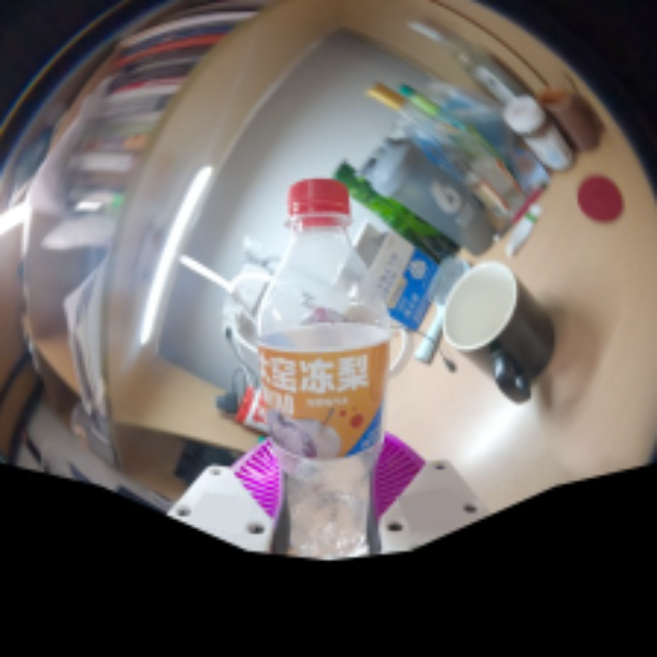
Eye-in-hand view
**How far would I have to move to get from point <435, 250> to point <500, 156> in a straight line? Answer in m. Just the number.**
0.240

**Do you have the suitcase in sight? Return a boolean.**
false

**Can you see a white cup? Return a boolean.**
true

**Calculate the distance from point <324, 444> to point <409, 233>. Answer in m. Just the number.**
0.411

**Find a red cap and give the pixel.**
<318, 200>

